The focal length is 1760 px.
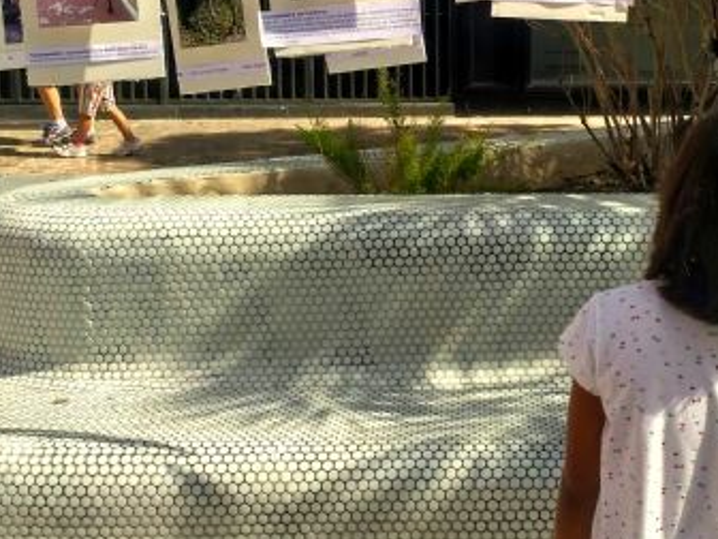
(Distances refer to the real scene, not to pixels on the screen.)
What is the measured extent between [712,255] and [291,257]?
2.71 m

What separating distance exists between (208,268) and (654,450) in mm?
2785

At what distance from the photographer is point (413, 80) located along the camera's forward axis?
47.7 feet

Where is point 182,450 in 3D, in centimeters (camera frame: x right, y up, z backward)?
(-44, -45, -446)

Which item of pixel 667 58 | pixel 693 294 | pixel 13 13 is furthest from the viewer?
pixel 667 58

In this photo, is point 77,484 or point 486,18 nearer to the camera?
point 77,484

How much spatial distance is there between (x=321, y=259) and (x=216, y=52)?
29.8 inches

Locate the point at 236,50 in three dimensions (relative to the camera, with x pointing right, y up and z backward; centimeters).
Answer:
(-37, 66, -534)

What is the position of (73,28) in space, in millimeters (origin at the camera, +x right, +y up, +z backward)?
(-849, 717, -5283)

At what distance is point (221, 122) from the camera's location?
14270 mm

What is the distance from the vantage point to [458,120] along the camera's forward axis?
14.0 meters

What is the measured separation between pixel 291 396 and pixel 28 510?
2.87 feet

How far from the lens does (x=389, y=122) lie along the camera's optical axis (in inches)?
274

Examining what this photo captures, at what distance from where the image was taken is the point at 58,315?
208 inches

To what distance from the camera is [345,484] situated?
14.2ft

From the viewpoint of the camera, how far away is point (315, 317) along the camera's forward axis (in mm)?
5138

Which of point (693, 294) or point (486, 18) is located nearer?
point (693, 294)

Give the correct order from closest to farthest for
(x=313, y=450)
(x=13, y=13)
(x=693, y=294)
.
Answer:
(x=693, y=294), (x=313, y=450), (x=13, y=13)

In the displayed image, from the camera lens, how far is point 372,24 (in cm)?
514

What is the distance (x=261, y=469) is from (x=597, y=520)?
1.85m

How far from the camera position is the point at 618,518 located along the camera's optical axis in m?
2.57

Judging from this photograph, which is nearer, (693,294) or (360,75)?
(693,294)

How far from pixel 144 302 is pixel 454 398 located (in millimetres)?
963
